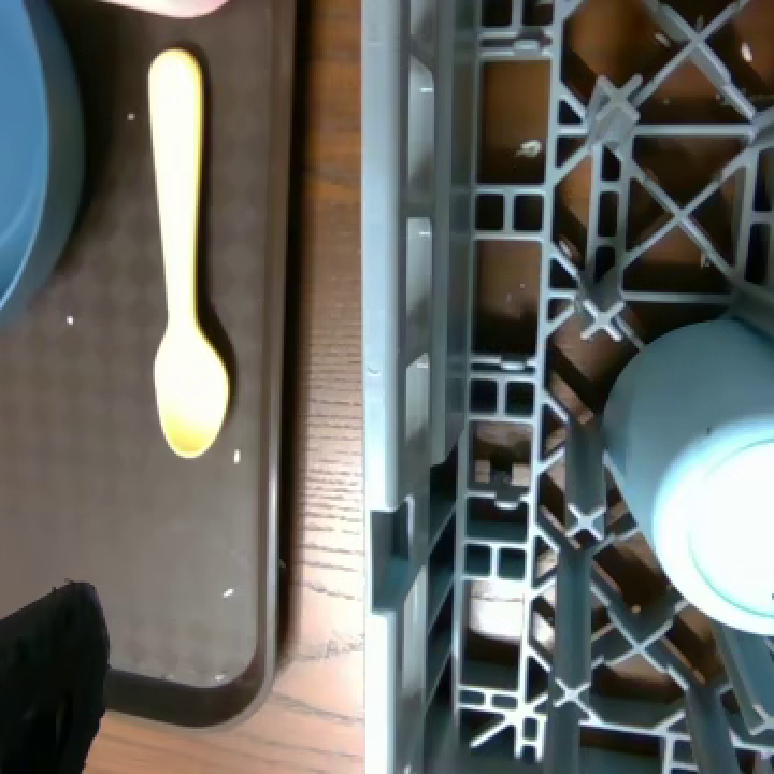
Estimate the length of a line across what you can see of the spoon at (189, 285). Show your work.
Actual span ≈ 16.1 cm
Edges: (184, 52), (194, 456)
Span in the image = √((194 − 184)² + (456 − 52)²) = 404 px
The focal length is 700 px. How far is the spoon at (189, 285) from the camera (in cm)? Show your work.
Distance = focal length × actual span ÷ span in the image = 700 × 16.1 ÷ 404 = 27.9 cm
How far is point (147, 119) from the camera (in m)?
0.28
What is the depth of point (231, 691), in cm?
32.8
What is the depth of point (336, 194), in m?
0.27
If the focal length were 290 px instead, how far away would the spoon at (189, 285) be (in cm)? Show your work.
Distance = focal length × actual span ÷ span in the image = 290 × 16.1 ÷ 404 = 11.6 cm
